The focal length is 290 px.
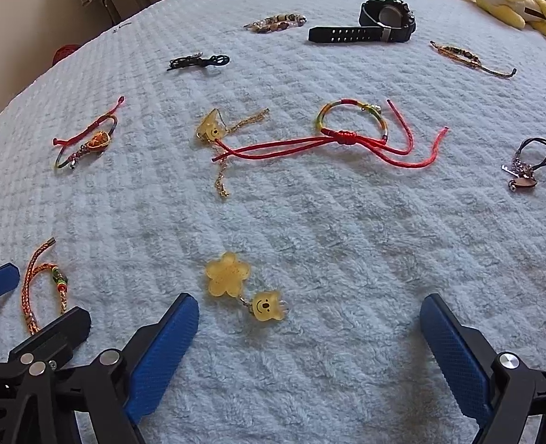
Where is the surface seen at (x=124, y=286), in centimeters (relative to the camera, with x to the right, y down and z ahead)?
(-7.5, 3.2, 12.9)

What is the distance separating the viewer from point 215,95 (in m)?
0.214

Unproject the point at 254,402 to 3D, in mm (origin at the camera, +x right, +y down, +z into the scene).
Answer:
(-9, 67, 93)

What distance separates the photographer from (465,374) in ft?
0.206

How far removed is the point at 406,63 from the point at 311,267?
0.217m

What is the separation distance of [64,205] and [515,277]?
0.918 ft

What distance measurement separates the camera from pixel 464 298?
0.101m

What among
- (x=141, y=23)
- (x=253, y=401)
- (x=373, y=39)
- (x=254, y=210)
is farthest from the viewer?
(x=141, y=23)

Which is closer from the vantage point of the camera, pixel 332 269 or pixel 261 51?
pixel 332 269

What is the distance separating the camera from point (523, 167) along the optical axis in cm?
13.3

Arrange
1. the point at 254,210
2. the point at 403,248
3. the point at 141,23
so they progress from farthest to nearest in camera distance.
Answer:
the point at 141,23, the point at 254,210, the point at 403,248

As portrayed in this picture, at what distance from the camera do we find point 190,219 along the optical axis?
14.5 centimetres

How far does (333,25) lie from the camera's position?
29.5 centimetres

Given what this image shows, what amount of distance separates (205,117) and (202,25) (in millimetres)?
291

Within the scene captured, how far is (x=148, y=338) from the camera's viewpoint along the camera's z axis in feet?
0.278

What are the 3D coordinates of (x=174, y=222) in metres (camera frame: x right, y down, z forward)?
(-0.052, 0.000, 0.146)

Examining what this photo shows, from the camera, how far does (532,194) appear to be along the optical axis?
123mm

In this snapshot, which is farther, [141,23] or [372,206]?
[141,23]

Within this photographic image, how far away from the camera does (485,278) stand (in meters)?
0.103

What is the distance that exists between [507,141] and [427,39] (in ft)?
0.646

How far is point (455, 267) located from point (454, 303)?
0.058 ft

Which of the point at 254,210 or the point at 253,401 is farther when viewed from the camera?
the point at 254,210

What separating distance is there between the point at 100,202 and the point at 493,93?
32.7 cm
